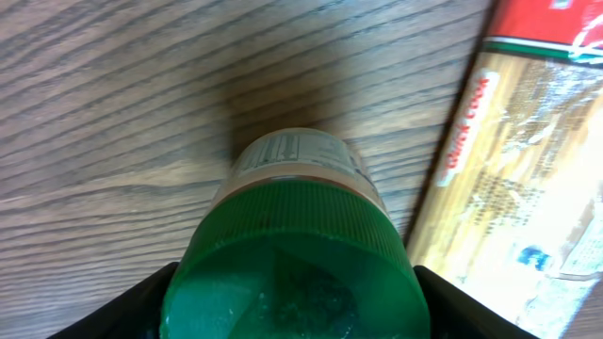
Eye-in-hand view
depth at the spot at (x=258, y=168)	8.9 cm.
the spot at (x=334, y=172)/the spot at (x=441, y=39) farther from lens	The spot at (x=441, y=39).
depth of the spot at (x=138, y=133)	14.3 cm.
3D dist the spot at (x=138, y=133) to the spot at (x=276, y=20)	8.1 cm.
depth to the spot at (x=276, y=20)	12.4 cm.
